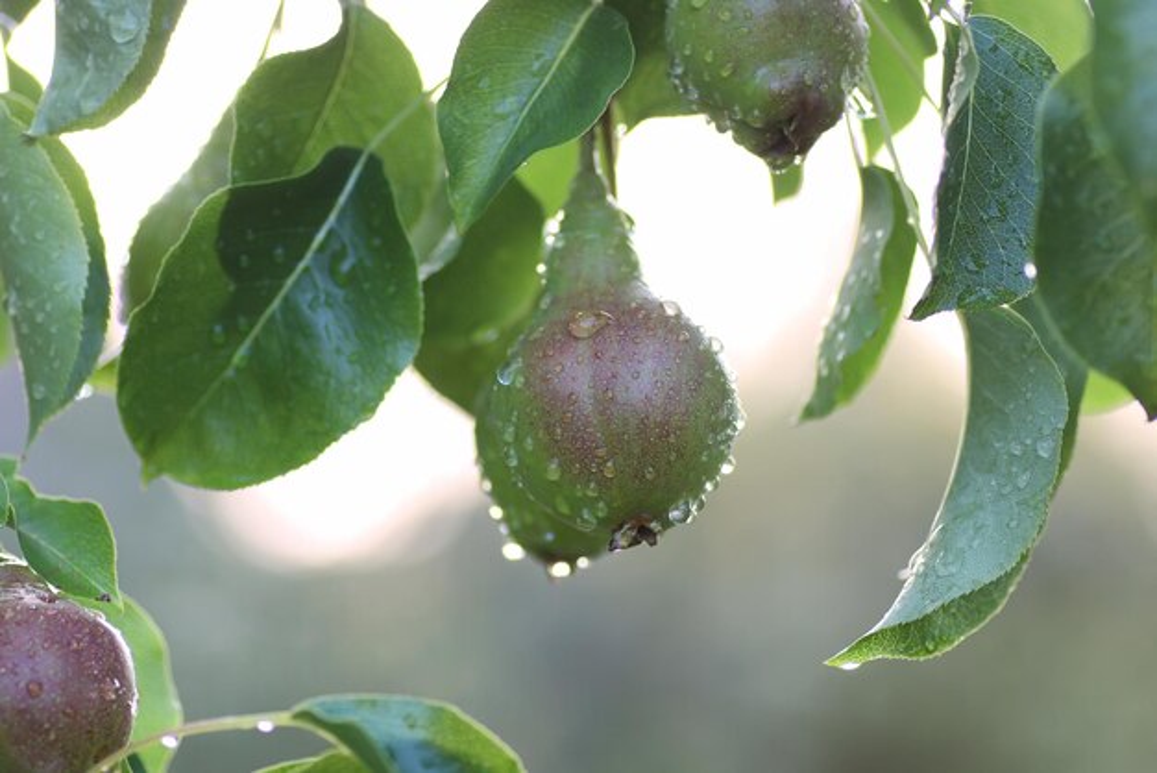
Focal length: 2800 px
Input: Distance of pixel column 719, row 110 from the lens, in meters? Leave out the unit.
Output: 0.425
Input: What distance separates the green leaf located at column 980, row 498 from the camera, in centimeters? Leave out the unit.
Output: 42.7
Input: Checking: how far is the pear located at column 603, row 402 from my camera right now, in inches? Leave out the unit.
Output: 16.5
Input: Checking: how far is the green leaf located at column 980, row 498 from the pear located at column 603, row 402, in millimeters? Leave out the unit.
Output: 60
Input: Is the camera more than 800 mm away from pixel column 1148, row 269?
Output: no
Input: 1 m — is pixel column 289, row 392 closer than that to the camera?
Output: yes
